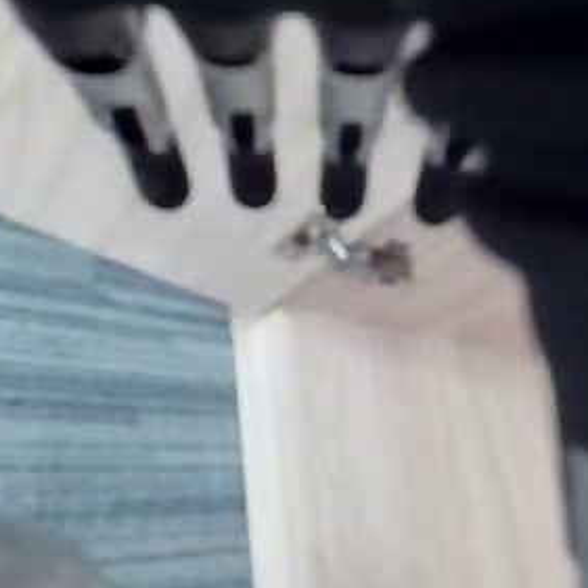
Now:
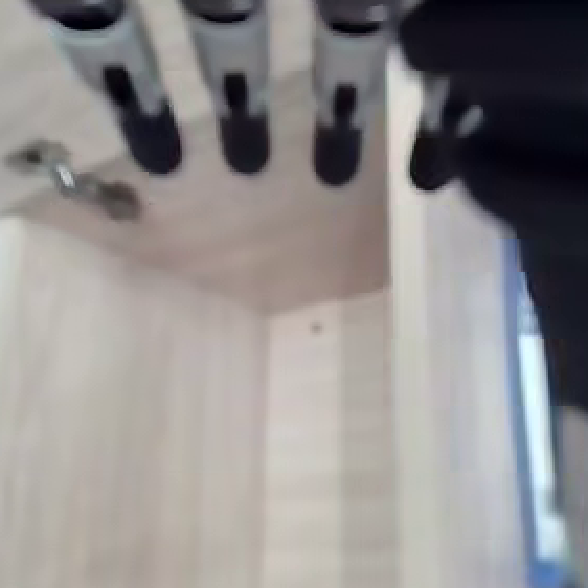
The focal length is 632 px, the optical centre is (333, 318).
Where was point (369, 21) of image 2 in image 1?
on the gripper
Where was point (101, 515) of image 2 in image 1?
out of view
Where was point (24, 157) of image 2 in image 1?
[293, 241]
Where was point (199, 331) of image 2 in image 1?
[475, 389]
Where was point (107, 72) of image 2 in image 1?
on the gripper
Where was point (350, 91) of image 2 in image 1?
on the gripper
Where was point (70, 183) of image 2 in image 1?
[342, 254]
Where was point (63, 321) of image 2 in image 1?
[349, 409]
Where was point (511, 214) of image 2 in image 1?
on the gripper
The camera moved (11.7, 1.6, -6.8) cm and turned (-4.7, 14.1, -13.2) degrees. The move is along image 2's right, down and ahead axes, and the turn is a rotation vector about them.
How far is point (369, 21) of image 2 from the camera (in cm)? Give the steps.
Same point in image 1: it moves with the camera, so can't triangulate
Depth ≈ 10.0 cm
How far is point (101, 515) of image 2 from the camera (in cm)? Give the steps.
Same point in image 1: out of view, so can't triangulate
Depth ≈ 55.7 cm
